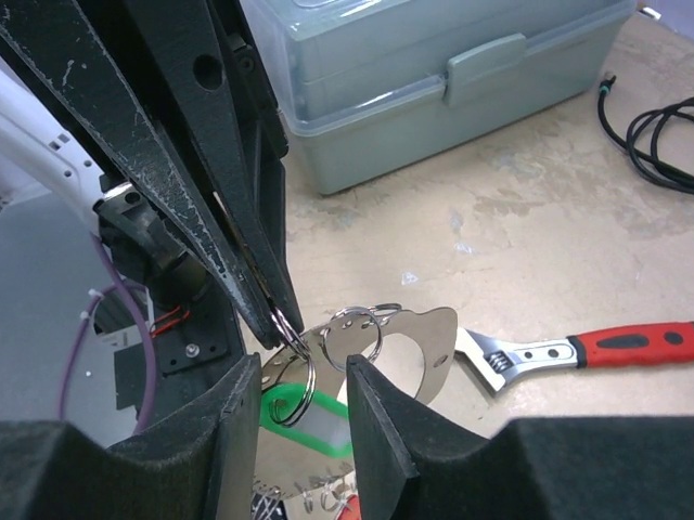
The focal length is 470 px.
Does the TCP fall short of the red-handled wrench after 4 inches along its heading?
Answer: yes
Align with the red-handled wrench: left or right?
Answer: right
